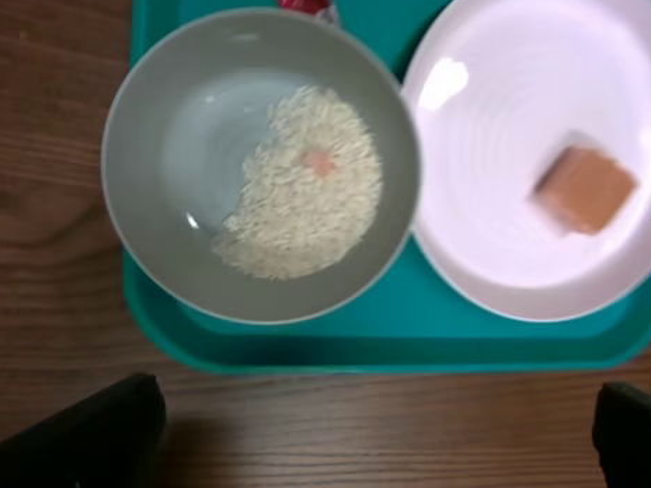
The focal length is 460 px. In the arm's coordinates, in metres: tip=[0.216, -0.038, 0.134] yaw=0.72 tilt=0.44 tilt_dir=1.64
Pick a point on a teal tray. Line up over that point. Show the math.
Teal tray: pixel (411, 328)
Going straight down, the gripper lands at: (305, 279)
Gap right in the image ≈ 0.059 m
Gap up in the image ≈ -0.033 m
Image right, in the arm's axes = (cos(yaw), sin(yaw)) = (cos(0.72), sin(0.72)) = (0.752, 0.659)
Image up, in the arm's axes = (-sin(yaw), cos(yaw)) = (-0.659, 0.752)
Move = gap right × image right + gap up × image up = 0.059 × (0.752, 0.659) + (-0.033) × (-0.659, 0.752) = (0.066, 0.014) m
Goal = tip + move = (0.216, -0.038) + (0.066, 0.014) = (0.282, -0.024) m
Distance to move = √(0.066² + 0.014²) = 0.067 m
Lined up to begin with (within 0.02 m)? 0.067 ≥ 0.02, so no
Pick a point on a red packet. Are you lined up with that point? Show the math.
Red packet: pixel (314, 4)
Going straight down, the gripper lands at: (305, 279)
Gap right in the image ≈ 0.005 m
Gap up in the image ≈ 0.124 m
Image right, in the arm's axes = (cos(yaw), sin(yaw)) = (cos(0.72), sin(0.72)) = (0.752, 0.659)
Image up, in the arm's axes = (-sin(yaw), cos(yaw)) = (-0.659, 0.752)
Move = gap right × image right + gap up × image up = 0.005 × (0.752, 0.659) + 0.124 × (-0.659, 0.752) = (-0.078, 0.097) m
Goal = tip + move = (0.216, -0.038) + (-0.078, 0.097) = (0.138, 0.059) m
Distance to move = √((-0.078)² + 0.097²) = 0.124 m
Lined up (within 0.02 m)? 0.124 ≥ 0.02, so no
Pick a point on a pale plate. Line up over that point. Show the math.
Pale plate: pixel (554, 62)
Going straight down, the gripper lands at: (305, 279)
Gap right in the image ≈ 0.136 m
Gap up in the image ≈ 0.112 m
Image right, in the arm's axes = (cos(yaw), sin(yaw)) = (cos(0.72), sin(0.72)) = (0.752, 0.659)
Image up, in the arm's axes = (-sin(yaw), cos(yaw)) = (-0.659, 0.752)
Move = gap right × image right + gap up × image up = 0.136 × (0.752, 0.659) + 0.112 × (-0.659, 0.752) = (0.028, 0.174) m
Goal = tip + move = (0.216, -0.038) + (0.028, 0.174) = (0.244, 0.136) m
Distance to move = √(0.028² + 0.174²) = 0.176 m
Lined up to begin with (within 0.02 m)? 0.176 ≥ 0.02, so no
